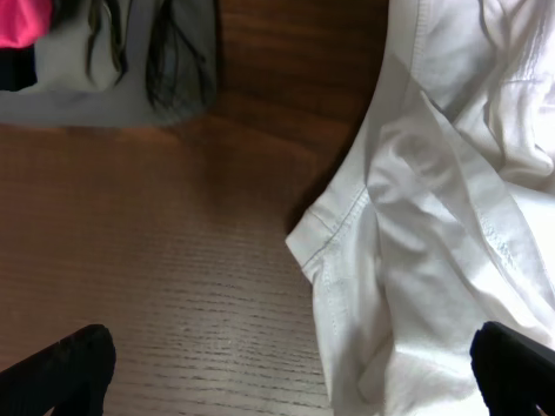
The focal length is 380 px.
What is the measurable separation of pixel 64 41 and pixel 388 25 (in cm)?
15.5

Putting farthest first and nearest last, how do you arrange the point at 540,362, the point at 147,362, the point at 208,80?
the point at 147,362
the point at 208,80
the point at 540,362

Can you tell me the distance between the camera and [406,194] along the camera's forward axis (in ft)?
0.587

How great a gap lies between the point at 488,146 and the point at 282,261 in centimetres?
12.1

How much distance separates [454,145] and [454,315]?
75 mm

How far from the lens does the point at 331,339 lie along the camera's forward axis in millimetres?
196

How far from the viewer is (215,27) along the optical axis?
204 mm

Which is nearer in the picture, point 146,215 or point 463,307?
point 463,307

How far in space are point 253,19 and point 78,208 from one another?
139 millimetres

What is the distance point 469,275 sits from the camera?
156 millimetres

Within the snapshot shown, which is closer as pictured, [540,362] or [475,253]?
[540,362]

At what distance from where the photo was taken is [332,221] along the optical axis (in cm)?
19.6

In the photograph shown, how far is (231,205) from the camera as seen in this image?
0.683ft

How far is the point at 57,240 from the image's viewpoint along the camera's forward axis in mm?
211

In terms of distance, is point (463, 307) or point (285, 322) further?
point (285, 322)

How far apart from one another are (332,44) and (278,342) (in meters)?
0.165

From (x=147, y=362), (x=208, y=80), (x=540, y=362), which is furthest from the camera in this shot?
(x=147, y=362)

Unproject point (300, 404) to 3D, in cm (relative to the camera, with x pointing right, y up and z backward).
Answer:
(1.3, -10.9, -21.1)

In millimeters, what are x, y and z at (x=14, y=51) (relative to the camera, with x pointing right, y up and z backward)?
(-96, 58, -143)

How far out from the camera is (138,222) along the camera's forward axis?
0.688ft

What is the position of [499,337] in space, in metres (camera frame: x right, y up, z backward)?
(0.050, -0.029, -0.083)

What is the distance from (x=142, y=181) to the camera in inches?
8.23
